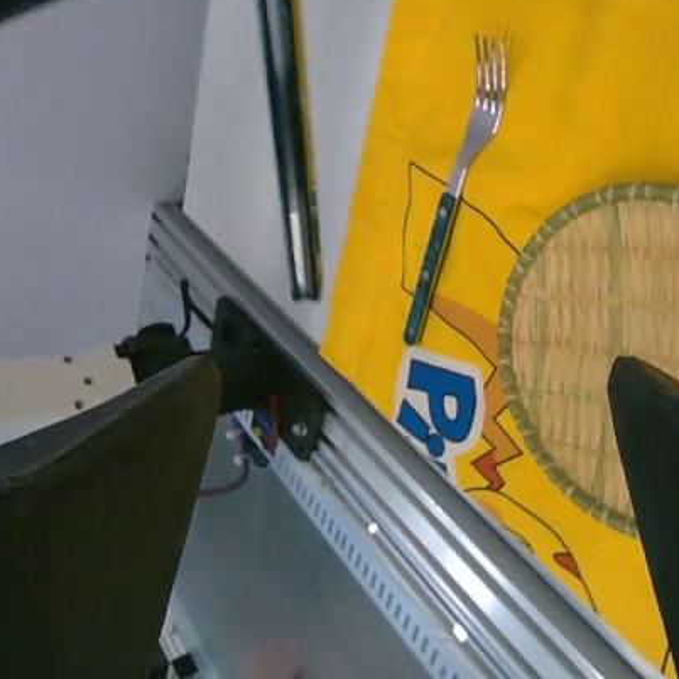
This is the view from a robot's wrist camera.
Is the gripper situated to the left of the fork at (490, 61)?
yep

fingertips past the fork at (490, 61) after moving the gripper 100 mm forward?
nope

